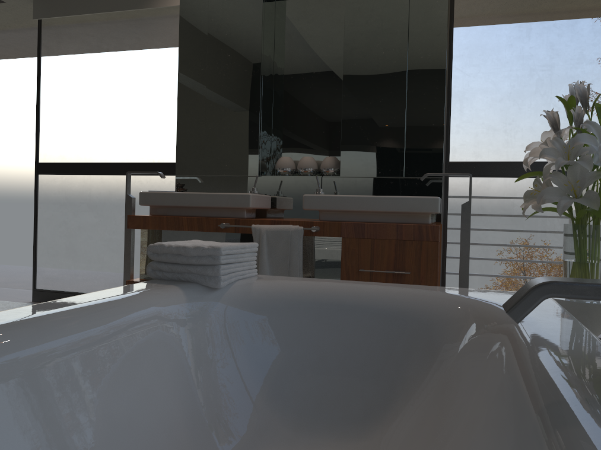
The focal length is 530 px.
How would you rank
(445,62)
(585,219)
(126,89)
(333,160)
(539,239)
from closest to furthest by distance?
1. (585,219)
2. (445,62)
3. (333,160)
4. (539,239)
5. (126,89)

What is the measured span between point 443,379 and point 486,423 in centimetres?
45

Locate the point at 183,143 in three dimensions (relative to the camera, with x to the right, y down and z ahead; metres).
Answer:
(-0.81, -0.56, 3.62)

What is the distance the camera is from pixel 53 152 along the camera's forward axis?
21.7ft

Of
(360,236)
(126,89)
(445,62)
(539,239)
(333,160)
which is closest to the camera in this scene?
(360,236)

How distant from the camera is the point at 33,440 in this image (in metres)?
1.03

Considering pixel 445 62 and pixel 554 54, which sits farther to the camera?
pixel 554 54

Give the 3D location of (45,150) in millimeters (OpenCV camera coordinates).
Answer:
(-3254, -948, 6721)

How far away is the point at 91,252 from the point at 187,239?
12.1 ft

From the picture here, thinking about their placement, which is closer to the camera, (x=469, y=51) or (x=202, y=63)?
(x=202, y=63)

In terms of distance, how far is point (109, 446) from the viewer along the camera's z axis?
1194 millimetres

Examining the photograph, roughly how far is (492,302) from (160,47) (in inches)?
357

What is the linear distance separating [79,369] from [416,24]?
109 inches

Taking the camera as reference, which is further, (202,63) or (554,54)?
(554,54)

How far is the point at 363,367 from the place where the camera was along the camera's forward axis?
1.72 m

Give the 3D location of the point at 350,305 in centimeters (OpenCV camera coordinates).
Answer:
(17, 27, 179)

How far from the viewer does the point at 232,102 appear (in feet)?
11.5

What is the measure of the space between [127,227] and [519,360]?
104 inches

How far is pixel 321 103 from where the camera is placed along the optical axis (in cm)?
356

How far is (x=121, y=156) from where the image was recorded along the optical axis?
6.36 m

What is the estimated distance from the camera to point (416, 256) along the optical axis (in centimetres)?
272

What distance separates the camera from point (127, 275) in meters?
3.44

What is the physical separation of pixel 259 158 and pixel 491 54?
3.24 meters
